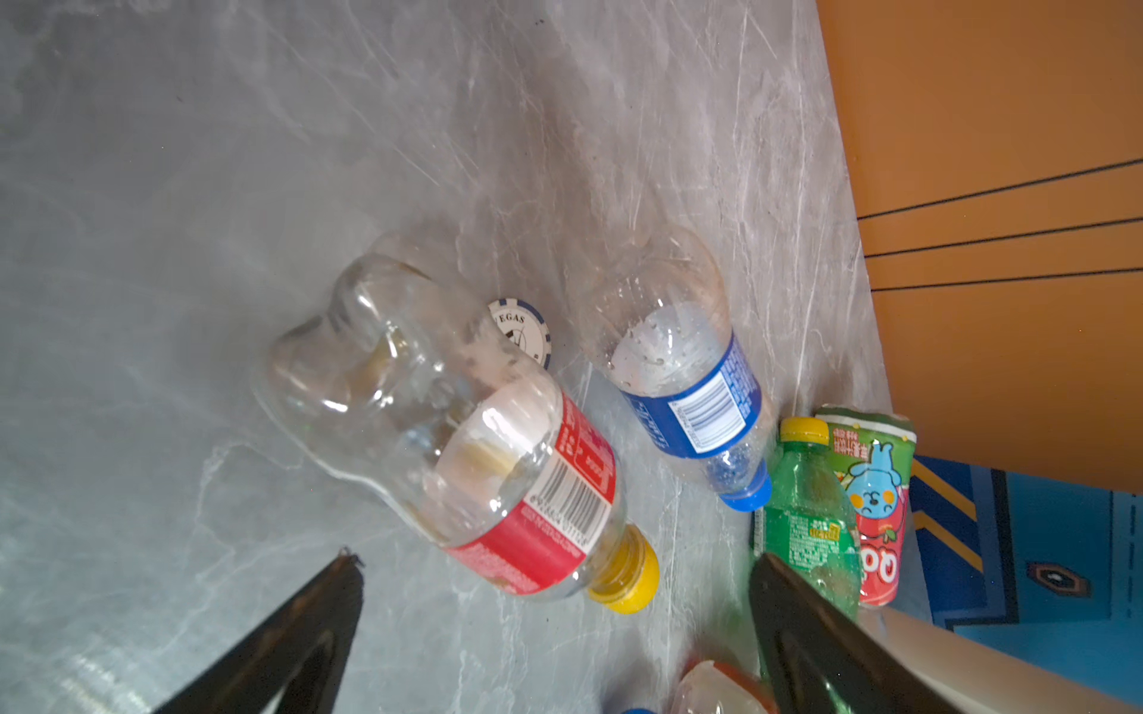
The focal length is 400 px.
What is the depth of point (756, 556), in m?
0.273
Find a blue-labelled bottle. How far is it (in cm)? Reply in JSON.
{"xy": [645, 288], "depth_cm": 14.6}
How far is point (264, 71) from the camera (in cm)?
12.4
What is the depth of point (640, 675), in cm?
22.5
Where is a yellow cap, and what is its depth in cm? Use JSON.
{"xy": [625, 586], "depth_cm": 15.7}
